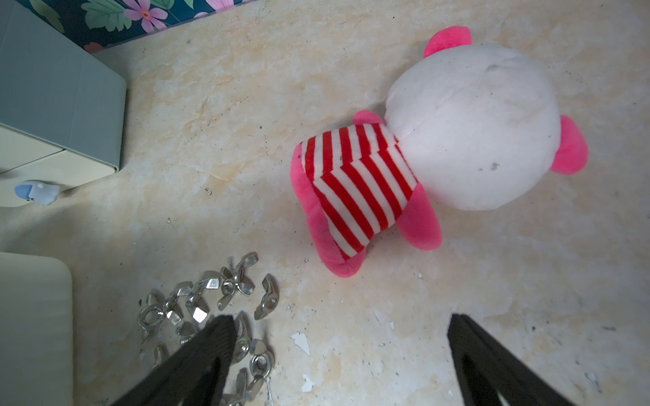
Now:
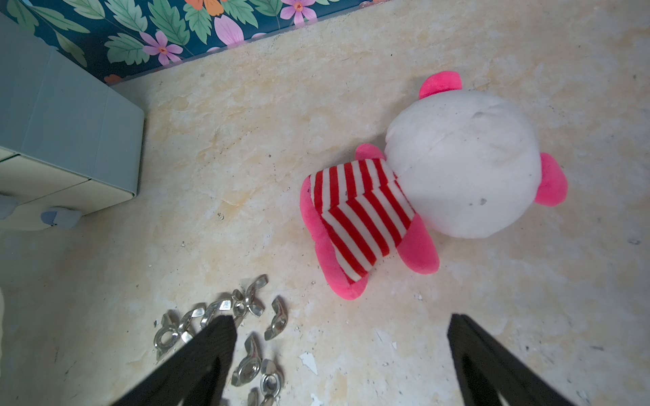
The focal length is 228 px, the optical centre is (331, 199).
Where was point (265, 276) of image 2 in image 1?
[255, 254]
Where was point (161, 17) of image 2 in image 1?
out of view
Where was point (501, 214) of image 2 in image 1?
[514, 181]
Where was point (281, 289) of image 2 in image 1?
[272, 267]
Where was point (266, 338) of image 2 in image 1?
[256, 318]
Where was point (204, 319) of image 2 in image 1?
[190, 297]
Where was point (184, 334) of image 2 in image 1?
[169, 313]
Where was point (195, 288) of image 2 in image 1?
[182, 266]
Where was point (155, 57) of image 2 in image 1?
[138, 23]
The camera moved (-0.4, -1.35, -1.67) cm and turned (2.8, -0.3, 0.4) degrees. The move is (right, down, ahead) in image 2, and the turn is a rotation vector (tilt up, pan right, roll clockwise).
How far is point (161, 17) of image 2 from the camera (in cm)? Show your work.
In image 1: out of view, so can't triangulate
Estimated depth ≈ 33.5 cm
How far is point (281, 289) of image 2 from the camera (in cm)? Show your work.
In image 1: (272, 267)
Lens distortion: small
Corrected for the turn = (272, 267) rotated by (-2.8, 0.3, -0.4) degrees = (273, 280)
Parallax in y = 280 − 289 = -9 px, too small to triangulate
Estimated depth ≈ 22.8 cm
